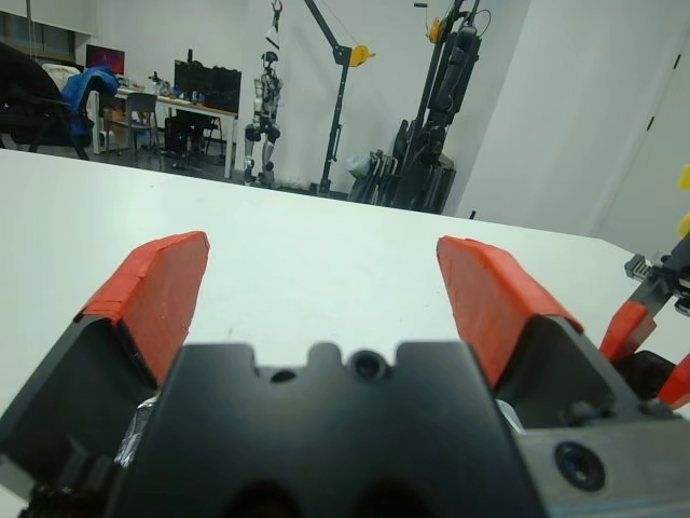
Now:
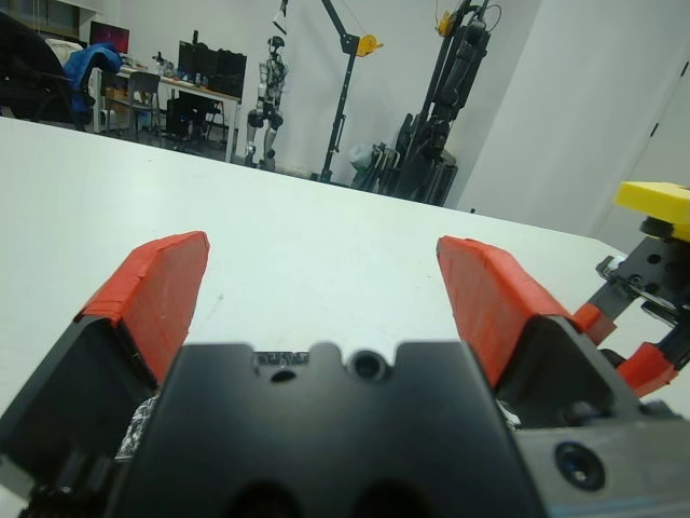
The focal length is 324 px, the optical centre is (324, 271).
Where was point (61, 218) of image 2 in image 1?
[64, 255]
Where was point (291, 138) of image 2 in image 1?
[289, 150]
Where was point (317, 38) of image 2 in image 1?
[310, 50]
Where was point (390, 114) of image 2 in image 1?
[386, 122]
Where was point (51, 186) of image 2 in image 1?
[52, 220]
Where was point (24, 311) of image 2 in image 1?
[29, 359]
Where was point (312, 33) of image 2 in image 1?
[304, 46]
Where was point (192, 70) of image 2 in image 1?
[188, 88]
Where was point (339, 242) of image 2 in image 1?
[343, 261]
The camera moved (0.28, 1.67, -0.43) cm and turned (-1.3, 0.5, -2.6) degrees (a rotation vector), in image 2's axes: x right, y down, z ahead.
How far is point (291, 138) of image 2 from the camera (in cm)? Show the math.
Same point in image 1: (289, 150)
Lens distortion: small
Without the rotation = (289, 150) rotated by (1.3, -0.5, 2.6) degrees = (292, 140)
Parallax in y = 140 - 138 = 2 px, too small to triangulate
Estimated depth ~ 309.7 cm
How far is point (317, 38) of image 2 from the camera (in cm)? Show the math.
Same point in image 1: (310, 50)
Lens distortion: small
Without the rotation = (310, 50) rotated by (1.3, -0.5, 2.6) degrees = (317, 39)
Parallax in y = 39 - 38 = 1 px, too small to triangulate
Estimated depth ~ 275.6 cm
